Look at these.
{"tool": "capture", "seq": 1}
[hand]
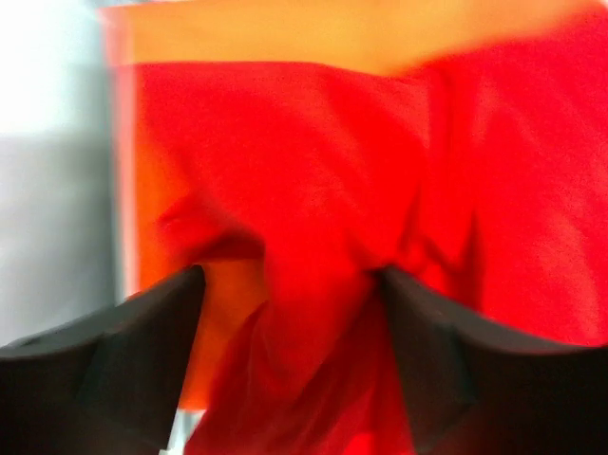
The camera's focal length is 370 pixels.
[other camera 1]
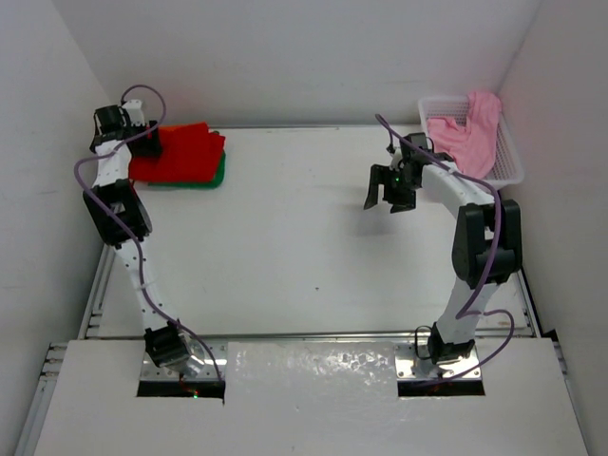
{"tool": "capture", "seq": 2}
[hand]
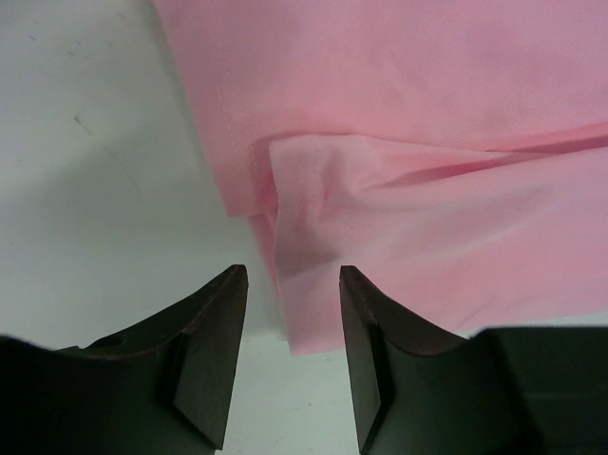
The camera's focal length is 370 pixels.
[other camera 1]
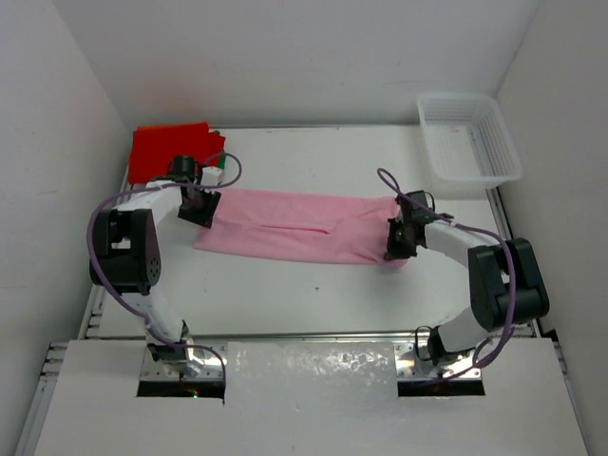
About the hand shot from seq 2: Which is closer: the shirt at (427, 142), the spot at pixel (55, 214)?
The shirt at (427, 142)
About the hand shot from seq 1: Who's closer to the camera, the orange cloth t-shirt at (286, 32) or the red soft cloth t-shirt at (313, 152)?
The red soft cloth t-shirt
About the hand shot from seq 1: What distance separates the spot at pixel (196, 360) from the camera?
About 0.149 m
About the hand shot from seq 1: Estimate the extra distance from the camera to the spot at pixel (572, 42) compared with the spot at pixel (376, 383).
About 0.021 m
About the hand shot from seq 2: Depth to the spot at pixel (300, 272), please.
About 0.176 m
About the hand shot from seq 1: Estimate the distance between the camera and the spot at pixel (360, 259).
About 0.135 m
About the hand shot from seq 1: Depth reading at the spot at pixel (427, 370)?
About 0.099 m
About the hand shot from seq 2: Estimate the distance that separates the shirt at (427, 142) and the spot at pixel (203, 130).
About 0.092 m
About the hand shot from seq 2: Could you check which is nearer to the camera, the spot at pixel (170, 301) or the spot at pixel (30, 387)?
The spot at pixel (30, 387)
